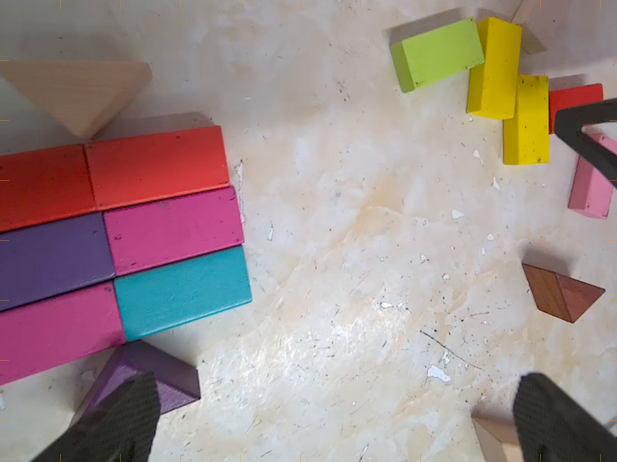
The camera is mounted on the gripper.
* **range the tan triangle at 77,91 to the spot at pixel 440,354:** 25.8 centimetres
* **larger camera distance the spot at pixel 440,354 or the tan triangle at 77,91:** the spot at pixel 440,354
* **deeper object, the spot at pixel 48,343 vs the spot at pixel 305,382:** the spot at pixel 305,382
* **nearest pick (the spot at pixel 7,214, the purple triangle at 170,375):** the spot at pixel 7,214
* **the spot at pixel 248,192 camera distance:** 21.2 centimetres
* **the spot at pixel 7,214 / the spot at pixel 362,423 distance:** 22.1 centimetres
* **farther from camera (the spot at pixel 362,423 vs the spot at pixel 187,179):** the spot at pixel 362,423
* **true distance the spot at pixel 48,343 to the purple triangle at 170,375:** 5.3 centimetres
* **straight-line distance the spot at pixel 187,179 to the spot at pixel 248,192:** 3.6 centimetres
